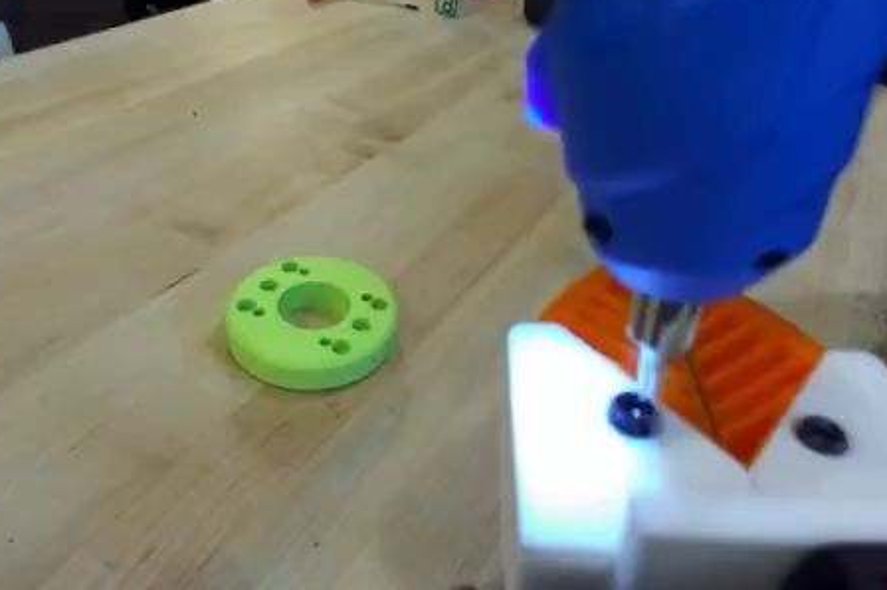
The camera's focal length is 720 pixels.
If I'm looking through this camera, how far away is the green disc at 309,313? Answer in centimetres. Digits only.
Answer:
40
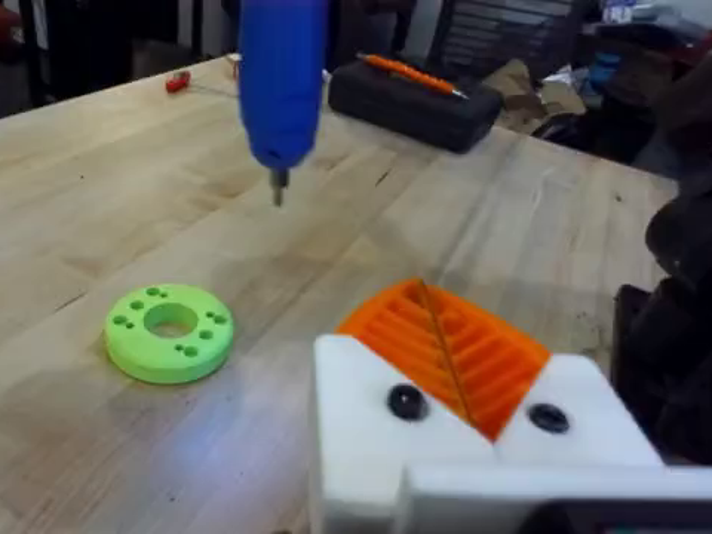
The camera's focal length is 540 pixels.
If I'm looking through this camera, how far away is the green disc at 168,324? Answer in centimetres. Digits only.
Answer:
40
